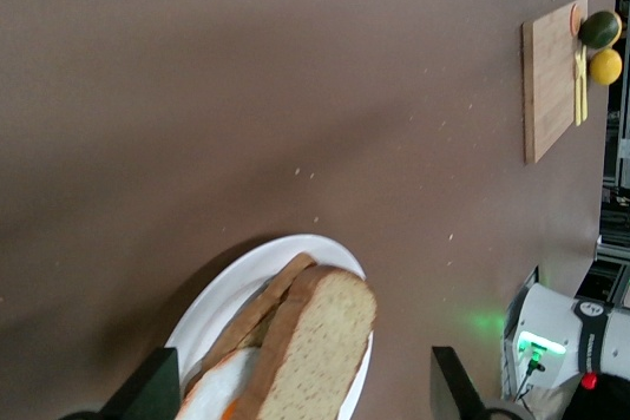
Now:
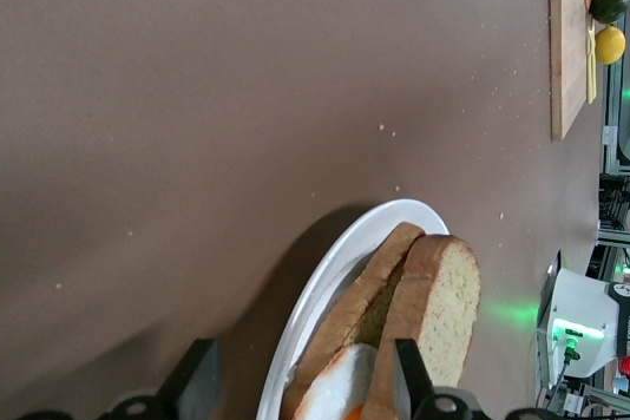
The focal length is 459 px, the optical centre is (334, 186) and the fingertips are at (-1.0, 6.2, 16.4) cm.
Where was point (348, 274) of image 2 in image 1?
[255, 291]
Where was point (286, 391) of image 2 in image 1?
[192, 378]
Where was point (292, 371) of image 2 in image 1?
[199, 364]
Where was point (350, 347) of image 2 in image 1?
[243, 349]
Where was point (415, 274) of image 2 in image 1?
[295, 297]
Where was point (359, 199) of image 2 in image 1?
[272, 231]
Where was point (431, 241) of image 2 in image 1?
[312, 271]
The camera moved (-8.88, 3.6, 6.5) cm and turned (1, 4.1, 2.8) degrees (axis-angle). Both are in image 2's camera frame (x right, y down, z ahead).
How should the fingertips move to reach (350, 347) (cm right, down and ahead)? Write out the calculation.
Same point in image 1: (243, 349)
Lens distortion: small
Corrected for the turn = (243, 349) rotated by (-1, -4.1, -2.8) degrees = (216, 366)
Disparity in x = 216 - 350 = -134 px
Pixels from centre = 216 - 334 = -118 px
Depth = (focal length * move right - pixels from centre * move ahead) / disparity = (459 * (-8.88) - (-118) * 6.5) / (-134) = (-4075.92 - (-767)) / (-134) = -3308.92 / (-134) = 24.7 cm
Right of the camera = (x - centre x) * depth / focal length = (350 - 334) * 24.7 / 459 = 0.9 cm
Down from the camera = (y - centre y) * depth / focal length = (347 - 186) * 24.7 / 459 = 8.7 cm
Offset = (right, down, depth) - fingertips = (0.9, 8.7, 24.7) - (-1.0, 6.2, 16.4) = (1.9, 2.5, 8.3) cm
Between the fingers? no
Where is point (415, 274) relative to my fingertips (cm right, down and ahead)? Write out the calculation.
Same point in image 1: (295, 297)
Lens distortion: small
Corrected for the turn = (295, 297) rotated by (-1, -4.1, -2.8) degrees = (267, 309)
Disparity in x = 267 - 415 = -148 px
Pixels from centre = 267 - 334 = -67 px
Depth = (focal length * move right - pixels from centre * move ahead) / disparity = (459 * (-8.88) - (-67) * 6.5) / (-148) = (-4075.92 - (-435.5)) / (-148) = -3640.42 / (-148) = 24.6 cm
Right of the camera = (x - centre x) * depth / focal length = (415 - 334) * 24.6 / 459 = 4.3 cm
Down from the camera = (y - centre y) * depth / focal length = (274 - 186) * 24.6 / 459 = 4.7 cm
Offset = (right, down, depth) - fingertips = (4.3, 4.7, 24.6) - (-1.0, 6.2, 16.4) = (5.3, -1.5, 8.2) cm
Between the fingers? no
